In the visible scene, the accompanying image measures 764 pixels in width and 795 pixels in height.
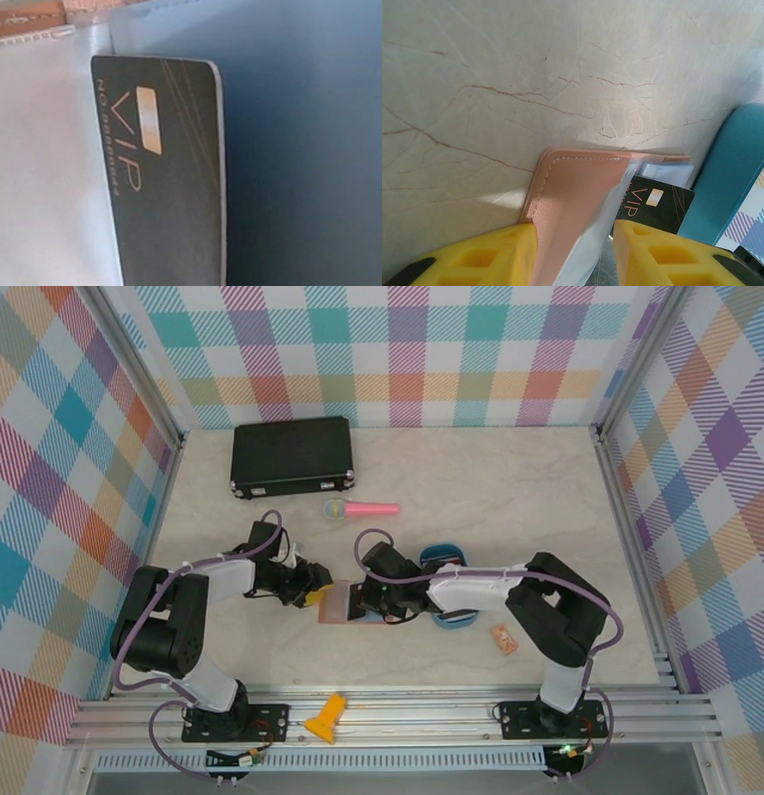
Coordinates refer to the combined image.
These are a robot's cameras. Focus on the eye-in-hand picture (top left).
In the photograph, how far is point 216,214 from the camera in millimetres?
86

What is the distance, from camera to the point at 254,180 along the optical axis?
98 millimetres

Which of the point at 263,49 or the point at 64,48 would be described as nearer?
the point at 263,49

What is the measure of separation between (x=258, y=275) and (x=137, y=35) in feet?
0.163

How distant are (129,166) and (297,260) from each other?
36 mm

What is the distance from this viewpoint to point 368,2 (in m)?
0.079

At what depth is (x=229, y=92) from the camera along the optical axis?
0.096 metres

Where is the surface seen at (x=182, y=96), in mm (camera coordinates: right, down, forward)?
(-1, -7, 89)

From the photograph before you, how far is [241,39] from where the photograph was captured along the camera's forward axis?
0.092 metres

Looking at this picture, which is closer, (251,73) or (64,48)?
(251,73)

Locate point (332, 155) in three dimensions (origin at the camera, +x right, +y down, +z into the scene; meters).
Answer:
(0.022, 0.002, 0.088)

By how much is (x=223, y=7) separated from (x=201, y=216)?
0.113 feet

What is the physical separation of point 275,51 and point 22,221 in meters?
0.080

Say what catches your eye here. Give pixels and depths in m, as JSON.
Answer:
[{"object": "credit card", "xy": [169, 194], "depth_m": 0.097}]

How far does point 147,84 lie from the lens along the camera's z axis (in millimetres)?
97

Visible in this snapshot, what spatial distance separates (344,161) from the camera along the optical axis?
0.087 meters

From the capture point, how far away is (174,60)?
8.8 cm
